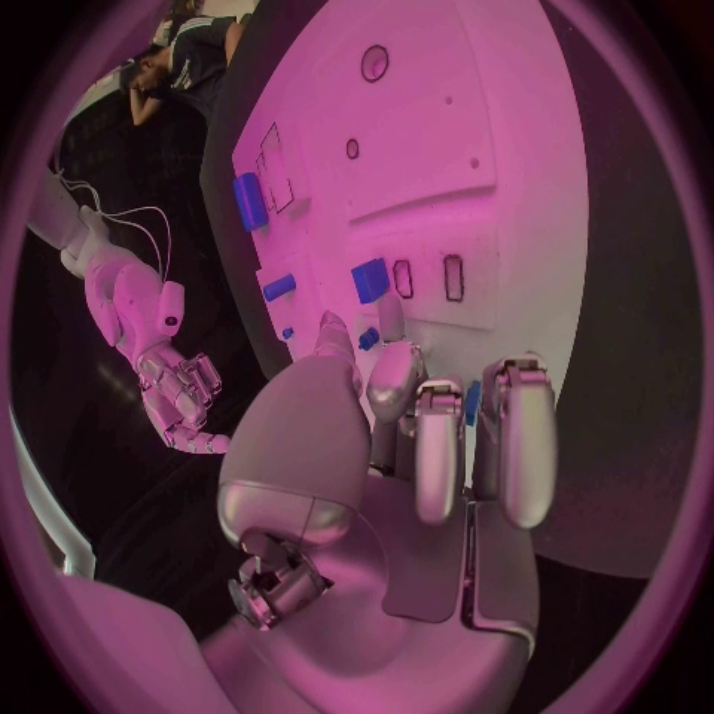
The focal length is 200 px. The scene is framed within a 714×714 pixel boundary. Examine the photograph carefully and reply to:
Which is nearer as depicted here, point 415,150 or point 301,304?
point 415,150

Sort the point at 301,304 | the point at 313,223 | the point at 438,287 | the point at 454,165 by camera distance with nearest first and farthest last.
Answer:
the point at 454,165 < the point at 438,287 < the point at 313,223 < the point at 301,304

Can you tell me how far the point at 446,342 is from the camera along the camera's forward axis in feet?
0.445

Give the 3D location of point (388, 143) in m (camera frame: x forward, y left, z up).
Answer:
(0.093, -0.016, 0.101)

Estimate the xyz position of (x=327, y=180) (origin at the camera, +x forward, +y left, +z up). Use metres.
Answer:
(0.131, 0.025, 0.109)

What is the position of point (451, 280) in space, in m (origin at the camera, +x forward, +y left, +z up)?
(0.111, -0.054, 0.038)

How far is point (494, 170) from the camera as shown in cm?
7.0

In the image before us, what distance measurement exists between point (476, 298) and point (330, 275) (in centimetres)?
12.3

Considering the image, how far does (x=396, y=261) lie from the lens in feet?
0.424

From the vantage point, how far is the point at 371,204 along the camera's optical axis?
0.118 m

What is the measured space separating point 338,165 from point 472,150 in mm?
90

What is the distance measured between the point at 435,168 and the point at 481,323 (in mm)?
76

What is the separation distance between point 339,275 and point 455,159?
0.117m

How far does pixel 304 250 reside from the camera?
0.186 m

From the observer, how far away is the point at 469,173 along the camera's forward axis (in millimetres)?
77

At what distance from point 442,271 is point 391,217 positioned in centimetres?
4.3

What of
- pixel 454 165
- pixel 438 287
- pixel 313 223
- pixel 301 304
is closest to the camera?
pixel 454 165

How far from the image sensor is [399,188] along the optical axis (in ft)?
0.337

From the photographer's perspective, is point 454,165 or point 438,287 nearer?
point 454,165

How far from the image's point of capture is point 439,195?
9.2 centimetres

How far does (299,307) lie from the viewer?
0.768ft

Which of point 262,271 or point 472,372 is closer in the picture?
point 472,372
